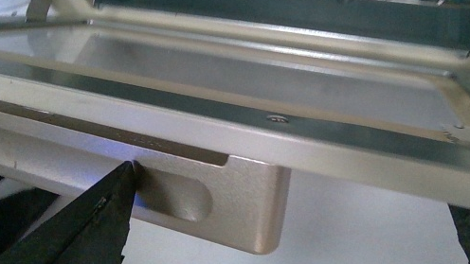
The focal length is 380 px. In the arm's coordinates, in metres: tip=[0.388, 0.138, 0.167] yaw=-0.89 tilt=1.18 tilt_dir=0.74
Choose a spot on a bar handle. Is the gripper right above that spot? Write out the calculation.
Bar handle: at (206, 188)
Where the gripper would land: (283, 173)
Error right in the image ≈ -0.019 m
Error up in the image ≈ -0.006 m
Image right, in the arm's axes = (cos(yaw), sin(yaw)) = (cos(-0.89), sin(-0.89)) = (0.629, -0.777)
Image up, in the arm's axes = (-sin(yaw), cos(yaw)) = (0.777, 0.629)
Move = error right × image right + error up × image up = -0.019 × (0.629, -0.777) + (-0.006) × (0.777, 0.629) = (-0.017, 0.011) m
New position = tip + move = (0.388, 0.138) + (-0.017, 0.011) = (0.371, 0.149) m
Distance to move = √((-0.017)² + 0.011²) = 0.02025 m
Lined up (within 0.02 m)? 0.02025 ≥ 0.02, so no
